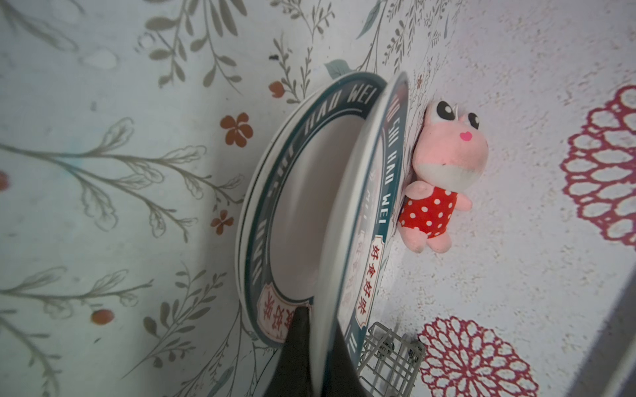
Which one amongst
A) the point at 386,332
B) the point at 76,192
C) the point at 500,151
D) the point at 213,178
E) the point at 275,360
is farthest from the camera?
the point at 386,332

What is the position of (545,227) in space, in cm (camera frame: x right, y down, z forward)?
(32.3, 4.6, 31.3)

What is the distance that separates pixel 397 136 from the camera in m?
0.165

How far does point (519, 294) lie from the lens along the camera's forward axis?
332 millimetres

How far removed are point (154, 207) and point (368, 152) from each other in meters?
0.088

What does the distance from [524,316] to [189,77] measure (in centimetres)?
48.4

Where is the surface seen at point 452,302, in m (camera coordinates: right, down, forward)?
(0.238, 0.178, 0.386)

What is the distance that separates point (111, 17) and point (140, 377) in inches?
5.56

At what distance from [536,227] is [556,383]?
0.206 m

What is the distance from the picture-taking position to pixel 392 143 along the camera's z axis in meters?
0.165

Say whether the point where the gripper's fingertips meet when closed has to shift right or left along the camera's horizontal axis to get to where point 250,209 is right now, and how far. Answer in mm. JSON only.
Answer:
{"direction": "left", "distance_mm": 27}

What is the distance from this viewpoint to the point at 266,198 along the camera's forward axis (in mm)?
97

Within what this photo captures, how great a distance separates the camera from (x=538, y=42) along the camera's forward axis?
309 millimetres

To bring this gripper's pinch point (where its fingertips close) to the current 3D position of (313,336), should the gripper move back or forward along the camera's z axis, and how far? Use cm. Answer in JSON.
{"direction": "back", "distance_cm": 2.4}

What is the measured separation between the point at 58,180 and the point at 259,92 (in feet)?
0.267

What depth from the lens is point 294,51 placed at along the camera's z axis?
0.123 meters

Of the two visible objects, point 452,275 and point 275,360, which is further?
point 452,275

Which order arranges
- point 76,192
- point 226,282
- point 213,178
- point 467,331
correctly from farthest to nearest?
1. point 467,331
2. point 226,282
3. point 213,178
4. point 76,192

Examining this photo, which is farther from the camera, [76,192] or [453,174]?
[453,174]

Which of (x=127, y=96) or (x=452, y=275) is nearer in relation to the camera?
(x=127, y=96)

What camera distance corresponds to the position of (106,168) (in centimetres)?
7.7

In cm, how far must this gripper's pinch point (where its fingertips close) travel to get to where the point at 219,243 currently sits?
6.2

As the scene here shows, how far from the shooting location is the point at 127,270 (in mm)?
90

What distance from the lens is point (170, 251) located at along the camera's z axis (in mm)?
102

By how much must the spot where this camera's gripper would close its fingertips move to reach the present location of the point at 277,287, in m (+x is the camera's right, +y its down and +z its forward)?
(-0.022, 0.003, 0.041)

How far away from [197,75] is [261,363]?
19.8 centimetres

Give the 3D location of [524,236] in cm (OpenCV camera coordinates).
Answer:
(30.8, 6.0, 32.6)
